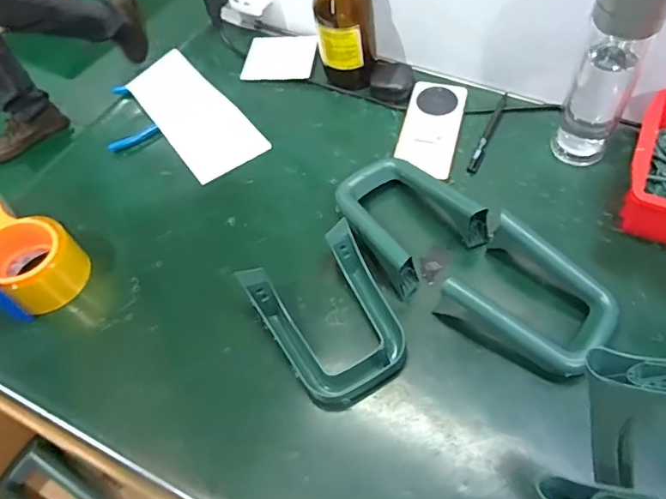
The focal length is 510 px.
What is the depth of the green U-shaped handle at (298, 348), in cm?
51.8
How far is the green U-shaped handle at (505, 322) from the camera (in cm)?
52.0
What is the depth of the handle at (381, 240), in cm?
58.4
